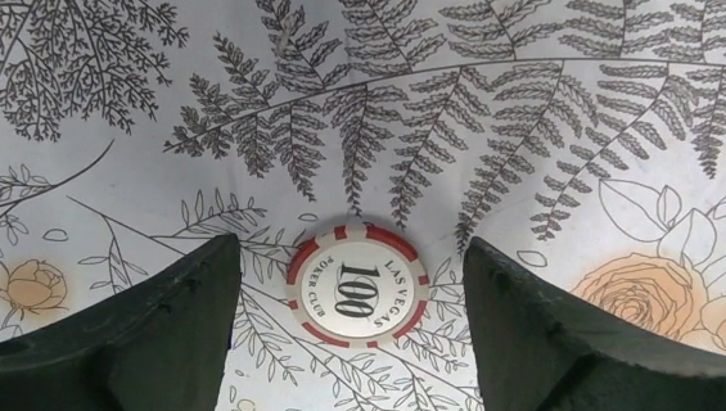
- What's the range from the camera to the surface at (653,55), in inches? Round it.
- Close to 5in.
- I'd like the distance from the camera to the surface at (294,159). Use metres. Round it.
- Somewhere near 0.14m.
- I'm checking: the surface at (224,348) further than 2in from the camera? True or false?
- True.
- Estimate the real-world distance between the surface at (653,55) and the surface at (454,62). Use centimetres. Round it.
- It comes to 5cm.
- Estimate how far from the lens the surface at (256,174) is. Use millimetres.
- I'd estimate 145mm.
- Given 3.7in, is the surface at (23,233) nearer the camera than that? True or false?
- False.
